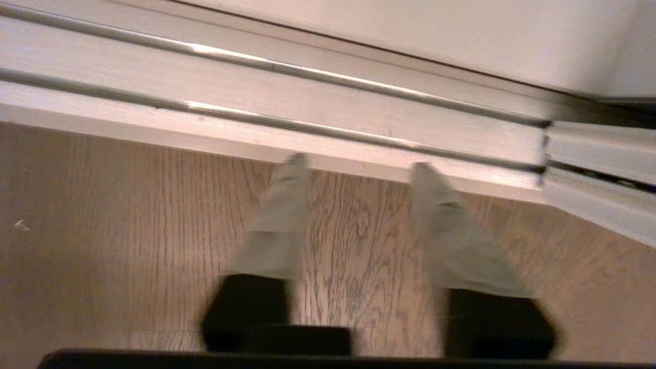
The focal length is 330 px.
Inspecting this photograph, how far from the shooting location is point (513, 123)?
1.006 ft

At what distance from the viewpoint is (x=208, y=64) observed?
0.813 feet

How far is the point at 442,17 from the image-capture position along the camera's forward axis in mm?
264

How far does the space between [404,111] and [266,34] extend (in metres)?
0.128

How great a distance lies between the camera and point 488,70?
0.284 m

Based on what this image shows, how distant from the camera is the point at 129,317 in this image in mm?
365

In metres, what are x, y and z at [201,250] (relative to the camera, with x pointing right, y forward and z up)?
(-0.141, 0.361, -0.070)

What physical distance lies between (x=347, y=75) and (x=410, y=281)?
0.274 m

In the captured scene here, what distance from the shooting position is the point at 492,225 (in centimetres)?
41.7

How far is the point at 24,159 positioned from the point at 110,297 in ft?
0.527

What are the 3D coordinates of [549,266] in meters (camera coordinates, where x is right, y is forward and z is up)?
(0.309, 0.464, -0.114)

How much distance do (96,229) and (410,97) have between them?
33.4cm

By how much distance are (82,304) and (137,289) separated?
0.189 ft

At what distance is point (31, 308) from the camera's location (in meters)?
0.343

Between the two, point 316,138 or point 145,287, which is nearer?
point 316,138

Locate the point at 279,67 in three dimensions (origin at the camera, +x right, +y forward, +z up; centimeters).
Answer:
(-4.0, 25.7, 9.2)

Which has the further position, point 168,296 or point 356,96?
point 168,296

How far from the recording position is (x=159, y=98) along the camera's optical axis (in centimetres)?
24.8

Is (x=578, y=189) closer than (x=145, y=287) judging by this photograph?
Yes

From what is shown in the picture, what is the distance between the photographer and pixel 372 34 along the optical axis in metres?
0.259

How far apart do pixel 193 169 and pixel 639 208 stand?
1.214ft
